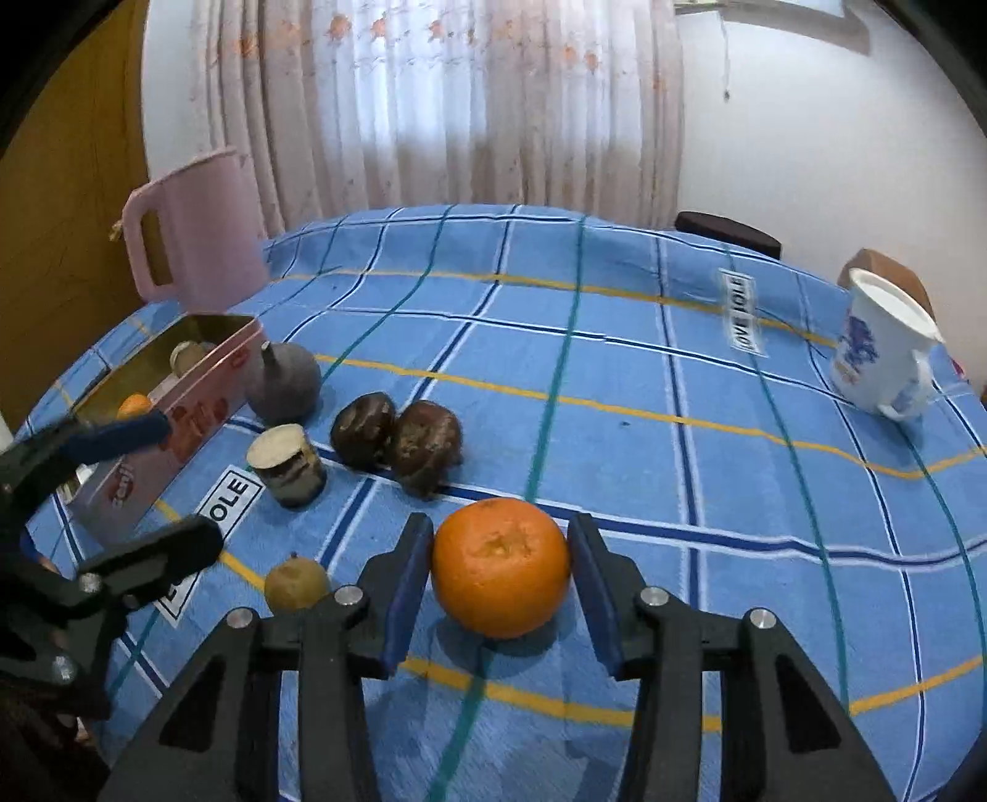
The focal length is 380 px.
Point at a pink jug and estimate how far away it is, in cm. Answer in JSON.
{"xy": [207, 210], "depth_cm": 30.1}
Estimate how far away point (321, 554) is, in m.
0.146
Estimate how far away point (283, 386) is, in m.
0.190
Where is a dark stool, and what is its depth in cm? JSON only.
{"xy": [725, 229], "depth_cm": 144.3}
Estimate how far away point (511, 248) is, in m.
0.348
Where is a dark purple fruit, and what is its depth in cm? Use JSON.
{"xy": [361, 430], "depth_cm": 17.1}
